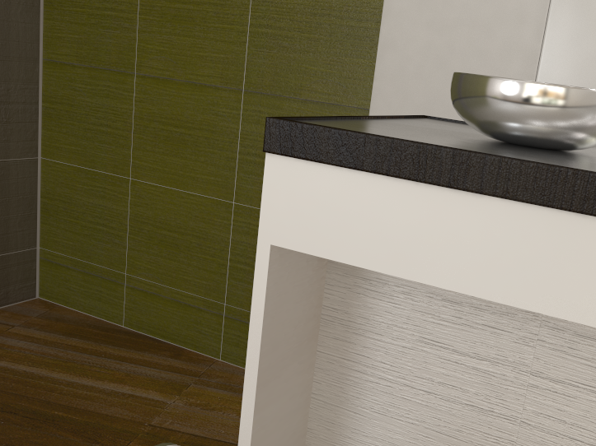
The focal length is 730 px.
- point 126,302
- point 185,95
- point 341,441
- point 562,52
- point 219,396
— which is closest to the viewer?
point 341,441

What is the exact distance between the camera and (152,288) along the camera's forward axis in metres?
3.11

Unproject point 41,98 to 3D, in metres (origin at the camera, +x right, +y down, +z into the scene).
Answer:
(-1.11, -0.54, 3.28)

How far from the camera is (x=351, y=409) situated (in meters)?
1.36

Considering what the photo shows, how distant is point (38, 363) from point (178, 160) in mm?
937

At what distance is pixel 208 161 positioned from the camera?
287 centimetres

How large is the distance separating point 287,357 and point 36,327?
216 centimetres

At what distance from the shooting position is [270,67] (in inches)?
105

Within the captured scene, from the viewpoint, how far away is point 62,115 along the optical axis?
323cm

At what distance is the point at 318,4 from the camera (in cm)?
254

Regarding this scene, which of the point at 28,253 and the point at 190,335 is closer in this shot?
the point at 190,335

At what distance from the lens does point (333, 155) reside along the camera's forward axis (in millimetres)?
1068

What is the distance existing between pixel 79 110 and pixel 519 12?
1870 millimetres

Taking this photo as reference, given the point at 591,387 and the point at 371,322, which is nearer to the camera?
the point at 591,387

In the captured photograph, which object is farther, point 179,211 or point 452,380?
point 179,211

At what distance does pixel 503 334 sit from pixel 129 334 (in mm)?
2257

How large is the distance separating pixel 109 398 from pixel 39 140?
1316mm

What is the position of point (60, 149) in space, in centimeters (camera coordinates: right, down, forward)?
(-103, -32, 327)

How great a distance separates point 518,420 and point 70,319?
247 cm

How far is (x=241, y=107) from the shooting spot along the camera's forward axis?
2760 mm

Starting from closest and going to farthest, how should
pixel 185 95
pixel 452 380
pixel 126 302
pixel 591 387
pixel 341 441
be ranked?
pixel 591 387 → pixel 452 380 → pixel 341 441 → pixel 185 95 → pixel 126 302

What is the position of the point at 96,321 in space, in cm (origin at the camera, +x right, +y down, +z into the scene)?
(-88, 44, 327)

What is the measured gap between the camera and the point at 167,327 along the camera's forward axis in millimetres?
3097
